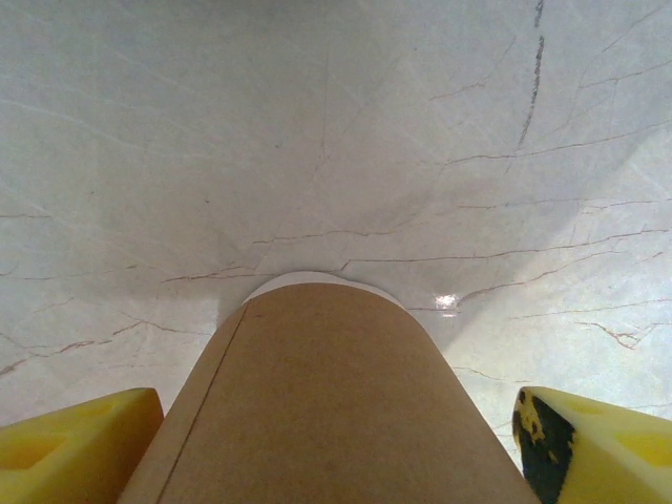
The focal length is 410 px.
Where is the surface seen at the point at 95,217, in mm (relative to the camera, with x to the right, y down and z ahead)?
(-61, -9, 105)

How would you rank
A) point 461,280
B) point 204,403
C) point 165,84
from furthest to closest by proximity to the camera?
point 461,280 > point 165,84 > point 204,403

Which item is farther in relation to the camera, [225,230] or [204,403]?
[225,230]

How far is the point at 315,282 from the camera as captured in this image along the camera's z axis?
112 millimetres

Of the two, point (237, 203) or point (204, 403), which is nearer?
point (204, 403)

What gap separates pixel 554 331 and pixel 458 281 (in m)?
0.04

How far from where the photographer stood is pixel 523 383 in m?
0.13

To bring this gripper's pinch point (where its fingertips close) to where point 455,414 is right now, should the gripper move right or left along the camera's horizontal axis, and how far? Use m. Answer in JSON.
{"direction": "right", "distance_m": 0.020}

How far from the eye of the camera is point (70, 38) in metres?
0.09

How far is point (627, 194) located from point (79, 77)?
0.447 ft

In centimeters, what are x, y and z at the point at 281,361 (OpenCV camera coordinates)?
(-0.9, 2.1, 7.8)

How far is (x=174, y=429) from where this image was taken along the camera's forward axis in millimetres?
69

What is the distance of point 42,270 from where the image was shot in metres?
0.11

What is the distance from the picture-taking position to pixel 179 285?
0.372 feet

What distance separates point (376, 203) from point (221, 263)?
0.04 metres

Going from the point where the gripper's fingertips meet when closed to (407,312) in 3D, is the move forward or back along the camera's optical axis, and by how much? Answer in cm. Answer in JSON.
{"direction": "forward", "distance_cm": 2.6}

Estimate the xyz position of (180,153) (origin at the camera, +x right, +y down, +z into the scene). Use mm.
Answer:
(-36, -24, 99)

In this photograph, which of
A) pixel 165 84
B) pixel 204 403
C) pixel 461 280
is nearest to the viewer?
pixel 204 403

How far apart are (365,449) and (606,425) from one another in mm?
44

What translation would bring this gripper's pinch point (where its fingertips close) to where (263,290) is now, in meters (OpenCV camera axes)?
(-0.020, -0.025, 0.021)

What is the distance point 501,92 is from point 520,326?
6.6 cm

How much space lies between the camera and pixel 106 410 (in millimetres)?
79

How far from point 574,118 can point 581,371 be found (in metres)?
0.08

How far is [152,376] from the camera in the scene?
126 mm

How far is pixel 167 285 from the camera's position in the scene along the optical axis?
113 mm

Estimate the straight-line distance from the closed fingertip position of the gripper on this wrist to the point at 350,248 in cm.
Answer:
4.0
